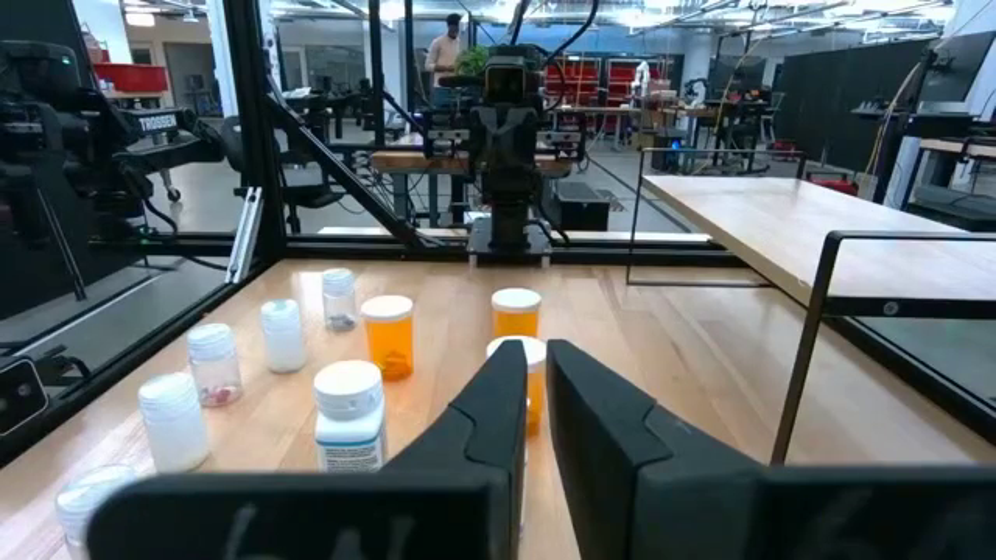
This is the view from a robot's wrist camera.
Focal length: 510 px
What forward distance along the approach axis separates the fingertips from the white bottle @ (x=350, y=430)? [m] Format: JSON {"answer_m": 0.142}
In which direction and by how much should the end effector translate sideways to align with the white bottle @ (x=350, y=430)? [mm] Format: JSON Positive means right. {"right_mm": -94}
